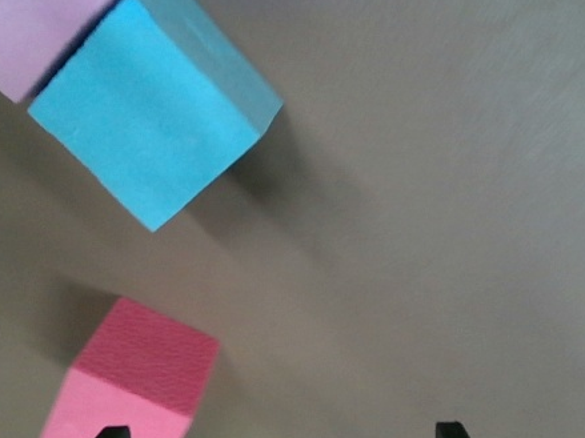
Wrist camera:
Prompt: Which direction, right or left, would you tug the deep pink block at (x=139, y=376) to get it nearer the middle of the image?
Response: right

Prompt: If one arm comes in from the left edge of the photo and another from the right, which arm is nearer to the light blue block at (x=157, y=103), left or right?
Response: left

